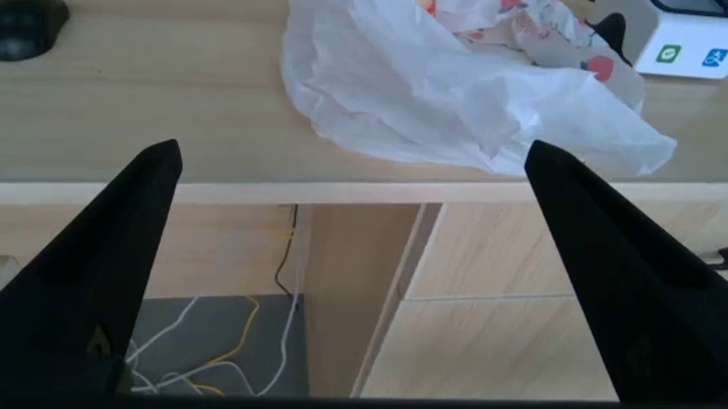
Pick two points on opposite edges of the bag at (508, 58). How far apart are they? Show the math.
True size ≈ 28.6 cm
Endpoints: (285, 31), (637, 74)
Size in pixels = √((637 - 285)² + (74 - 31)²) = 355 px
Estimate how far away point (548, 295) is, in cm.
41.6
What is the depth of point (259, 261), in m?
1.052
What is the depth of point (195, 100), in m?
0.330
